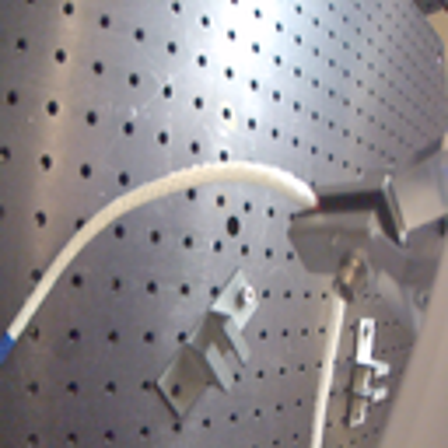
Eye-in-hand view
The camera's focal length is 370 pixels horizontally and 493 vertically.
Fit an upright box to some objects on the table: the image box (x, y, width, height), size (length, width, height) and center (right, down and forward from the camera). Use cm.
1. metal bracket: [158, 270, 101, 146], [8.6, 3.0, 2.8], [-0.4, 6.1, 23.9] cm

